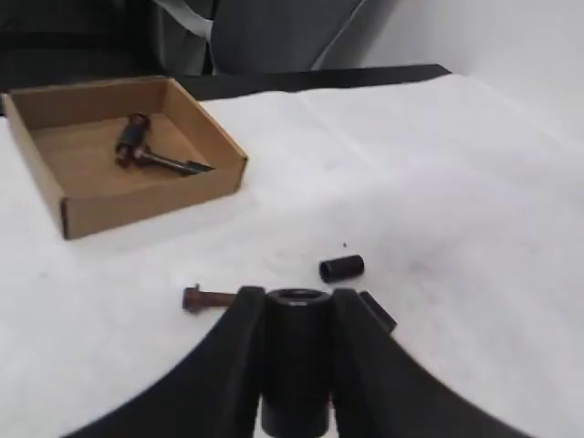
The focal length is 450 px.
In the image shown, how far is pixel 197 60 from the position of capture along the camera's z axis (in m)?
1.655

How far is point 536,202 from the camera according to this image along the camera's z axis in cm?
53.7

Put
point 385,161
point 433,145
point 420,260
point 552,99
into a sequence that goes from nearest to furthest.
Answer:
point 420,260 < point 385,161 < point 433,145 < point 552,99

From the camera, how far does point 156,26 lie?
6.204ft

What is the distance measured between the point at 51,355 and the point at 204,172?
189mm

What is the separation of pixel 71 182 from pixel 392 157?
1.142ft

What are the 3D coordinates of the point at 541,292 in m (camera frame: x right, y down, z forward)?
(0.224, 0.084, 0.410)

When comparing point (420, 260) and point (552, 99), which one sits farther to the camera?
point (552, 99)

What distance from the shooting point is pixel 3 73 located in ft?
5.700

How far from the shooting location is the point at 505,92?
2.537 ft

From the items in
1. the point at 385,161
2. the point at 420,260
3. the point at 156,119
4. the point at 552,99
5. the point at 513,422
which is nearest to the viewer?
the point at 513,422

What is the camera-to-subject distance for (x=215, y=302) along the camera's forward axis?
310mm

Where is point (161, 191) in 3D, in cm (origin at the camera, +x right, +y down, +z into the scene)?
(-10.3, -0.7, 35.4)

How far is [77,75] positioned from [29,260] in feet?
5.827

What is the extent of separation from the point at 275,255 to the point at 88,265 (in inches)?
5.49

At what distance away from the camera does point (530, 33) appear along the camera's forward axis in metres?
0.719

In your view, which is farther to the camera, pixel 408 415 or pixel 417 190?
pixel 417 190

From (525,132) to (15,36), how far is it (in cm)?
200.1

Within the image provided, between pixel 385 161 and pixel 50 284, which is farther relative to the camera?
pixel 385 161

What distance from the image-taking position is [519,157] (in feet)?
2.044

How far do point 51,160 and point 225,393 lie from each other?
38.7cm

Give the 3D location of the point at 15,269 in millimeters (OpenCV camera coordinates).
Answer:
(-186, 47, 306)

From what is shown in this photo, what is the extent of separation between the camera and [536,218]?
1.665 feet
